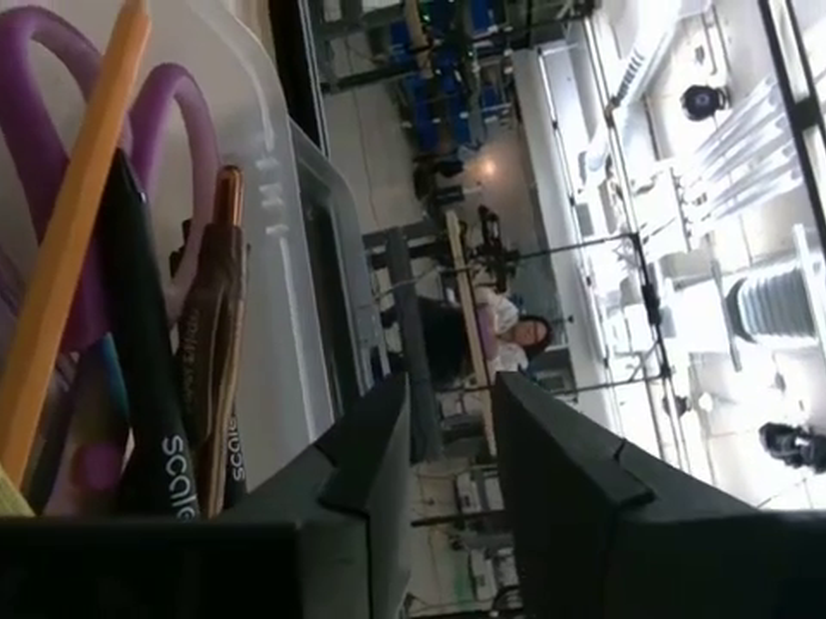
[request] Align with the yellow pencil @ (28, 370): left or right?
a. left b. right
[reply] a
